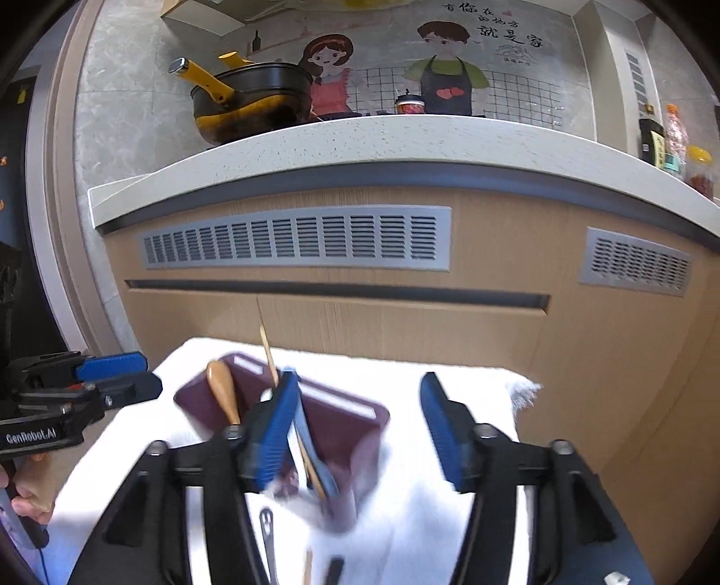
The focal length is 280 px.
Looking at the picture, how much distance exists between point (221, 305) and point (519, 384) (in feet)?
1.704

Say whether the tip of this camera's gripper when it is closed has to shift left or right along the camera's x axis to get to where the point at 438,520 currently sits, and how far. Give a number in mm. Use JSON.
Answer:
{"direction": "right", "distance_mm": 73}

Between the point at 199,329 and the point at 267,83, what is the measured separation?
1.784 ft

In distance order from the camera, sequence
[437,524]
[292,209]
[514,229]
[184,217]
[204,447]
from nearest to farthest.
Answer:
[204,447] < [437,524] < [514,229] < [292,209] < [184,217]

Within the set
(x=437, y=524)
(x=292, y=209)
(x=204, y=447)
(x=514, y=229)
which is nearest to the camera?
(x=204, y=447)

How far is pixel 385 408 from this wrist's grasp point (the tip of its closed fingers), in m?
0.089

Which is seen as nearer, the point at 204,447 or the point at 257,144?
the point at 204,447

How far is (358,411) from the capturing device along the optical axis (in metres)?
0.203

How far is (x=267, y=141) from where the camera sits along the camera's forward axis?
28.7 centimetres

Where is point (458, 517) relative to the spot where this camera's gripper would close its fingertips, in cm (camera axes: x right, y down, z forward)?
(9.3, 16.2, 6.0)

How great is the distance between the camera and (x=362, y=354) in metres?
0.425

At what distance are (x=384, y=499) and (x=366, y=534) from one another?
1.66 inches

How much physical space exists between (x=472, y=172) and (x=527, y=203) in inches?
3.06

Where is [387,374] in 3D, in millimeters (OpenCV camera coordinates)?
(42, 101, 390)

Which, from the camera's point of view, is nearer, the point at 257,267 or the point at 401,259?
the point at 401,259

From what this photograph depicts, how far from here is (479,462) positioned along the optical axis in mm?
68

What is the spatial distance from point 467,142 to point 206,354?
50.9 cm

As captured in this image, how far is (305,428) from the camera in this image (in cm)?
21.6

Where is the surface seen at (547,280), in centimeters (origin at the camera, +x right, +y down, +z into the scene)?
(24.9, -3.3, 30.3)

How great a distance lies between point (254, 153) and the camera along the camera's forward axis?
29.7 centimetres

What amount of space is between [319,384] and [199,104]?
0.661m

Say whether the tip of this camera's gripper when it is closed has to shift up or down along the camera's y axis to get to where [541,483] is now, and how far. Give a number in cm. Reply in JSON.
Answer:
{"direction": "down", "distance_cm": 2.2}

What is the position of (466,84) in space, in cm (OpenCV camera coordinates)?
(33.4, -68.0, 60.2)

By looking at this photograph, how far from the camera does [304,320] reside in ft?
1.395

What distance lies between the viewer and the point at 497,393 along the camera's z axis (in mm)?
330

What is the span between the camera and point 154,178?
342mm

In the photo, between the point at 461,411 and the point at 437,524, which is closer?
the point at 461,411
